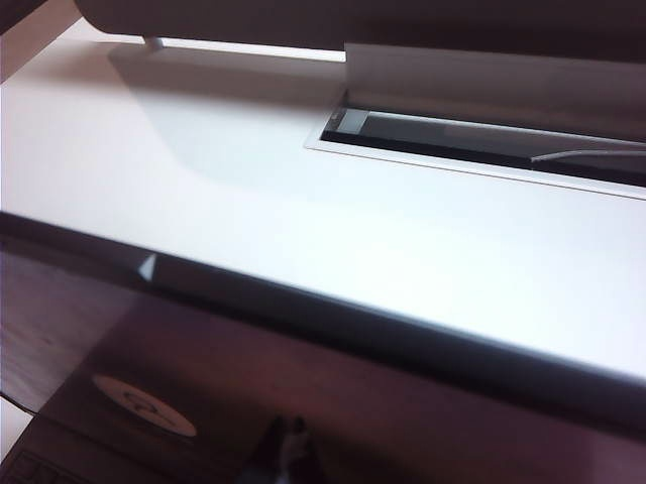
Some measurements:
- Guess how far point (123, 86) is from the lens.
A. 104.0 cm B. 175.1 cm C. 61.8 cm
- C.
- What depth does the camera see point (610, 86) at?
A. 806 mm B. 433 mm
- B.
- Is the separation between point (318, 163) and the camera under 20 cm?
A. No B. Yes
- A.
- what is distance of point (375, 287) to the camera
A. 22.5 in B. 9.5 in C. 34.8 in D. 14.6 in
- D.
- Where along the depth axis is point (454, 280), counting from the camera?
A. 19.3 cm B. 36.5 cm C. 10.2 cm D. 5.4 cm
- B.
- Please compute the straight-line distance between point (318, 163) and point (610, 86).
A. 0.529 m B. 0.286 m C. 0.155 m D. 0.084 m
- B.
